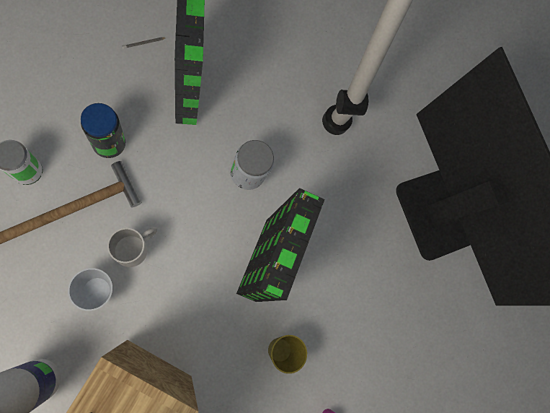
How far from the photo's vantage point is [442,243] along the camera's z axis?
1212 millimetres

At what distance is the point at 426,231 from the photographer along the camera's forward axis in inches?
47.63

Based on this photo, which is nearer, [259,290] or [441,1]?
[259,290]

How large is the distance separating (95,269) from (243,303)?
1.119 feet

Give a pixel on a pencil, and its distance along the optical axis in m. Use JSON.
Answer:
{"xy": [143, 42], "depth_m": 1.160}

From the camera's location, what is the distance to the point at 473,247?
1.12 meters

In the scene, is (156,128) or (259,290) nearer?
(259,290)

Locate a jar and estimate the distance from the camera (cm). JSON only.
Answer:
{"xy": [103, 130], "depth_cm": 94.8}

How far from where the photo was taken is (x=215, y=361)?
104.2 cm

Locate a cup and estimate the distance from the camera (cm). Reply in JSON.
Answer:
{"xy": [287, 354], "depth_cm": 107.5}

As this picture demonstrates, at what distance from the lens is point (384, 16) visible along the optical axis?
0.90 meters

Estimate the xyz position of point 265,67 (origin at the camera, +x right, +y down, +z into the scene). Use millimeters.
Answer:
(-25, -373, 1225)

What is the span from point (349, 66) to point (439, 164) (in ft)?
1.24

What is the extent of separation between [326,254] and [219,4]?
2.393 feet

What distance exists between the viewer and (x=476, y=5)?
4.659 feet

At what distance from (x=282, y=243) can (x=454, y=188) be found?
546 mm

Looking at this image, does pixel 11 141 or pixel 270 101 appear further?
pixel 270 101

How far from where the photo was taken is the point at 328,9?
1.30 m

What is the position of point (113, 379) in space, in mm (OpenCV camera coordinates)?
(-235, 252, 663)

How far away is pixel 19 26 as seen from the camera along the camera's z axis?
1112mm
